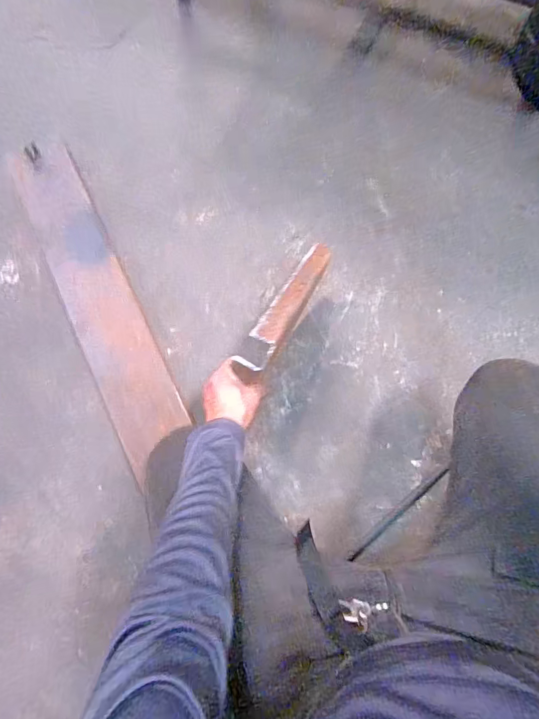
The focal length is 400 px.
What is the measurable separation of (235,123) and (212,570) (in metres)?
0.991

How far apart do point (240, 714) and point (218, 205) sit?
867mm

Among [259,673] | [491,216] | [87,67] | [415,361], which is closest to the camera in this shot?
[259,673]

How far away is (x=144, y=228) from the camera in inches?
33.48

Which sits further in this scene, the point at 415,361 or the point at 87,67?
the point at 87,67

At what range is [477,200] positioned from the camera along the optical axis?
0.917 m

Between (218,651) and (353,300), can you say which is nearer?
(218,651)

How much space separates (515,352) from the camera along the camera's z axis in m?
0.809

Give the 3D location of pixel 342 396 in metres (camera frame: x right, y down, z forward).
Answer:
(0.145, 0.073, 0.788)

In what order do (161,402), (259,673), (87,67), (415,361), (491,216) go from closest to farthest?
1. (259,673)
2. (161,402)
3. (415,361)
4. (491,216)
5. (87,67)

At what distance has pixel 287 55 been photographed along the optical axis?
1.017 meters

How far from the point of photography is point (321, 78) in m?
0.980

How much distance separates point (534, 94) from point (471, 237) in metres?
0.429

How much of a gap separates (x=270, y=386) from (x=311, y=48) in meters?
0.883

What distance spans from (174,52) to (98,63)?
0.642 feet

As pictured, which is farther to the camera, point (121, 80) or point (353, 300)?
point (121, 80)

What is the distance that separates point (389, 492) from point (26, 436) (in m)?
0.699

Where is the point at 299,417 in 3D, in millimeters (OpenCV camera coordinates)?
(58, 112, 772)

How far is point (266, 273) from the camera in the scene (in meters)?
0.844

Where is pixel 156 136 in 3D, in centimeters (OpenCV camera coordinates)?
(-27.6, -54.4, 96.9)

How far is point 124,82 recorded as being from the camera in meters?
1.012

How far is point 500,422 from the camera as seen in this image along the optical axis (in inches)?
19.78

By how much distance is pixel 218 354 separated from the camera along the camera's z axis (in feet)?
2.640
